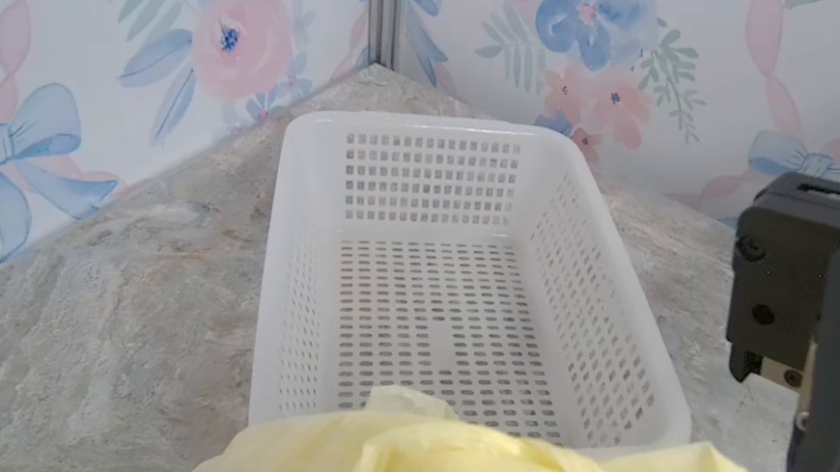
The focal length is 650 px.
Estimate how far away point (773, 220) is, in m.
0.16
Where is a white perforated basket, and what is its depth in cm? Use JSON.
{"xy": [446, 263], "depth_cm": 61.3}
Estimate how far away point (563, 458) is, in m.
0.10
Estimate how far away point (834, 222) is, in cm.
15.4
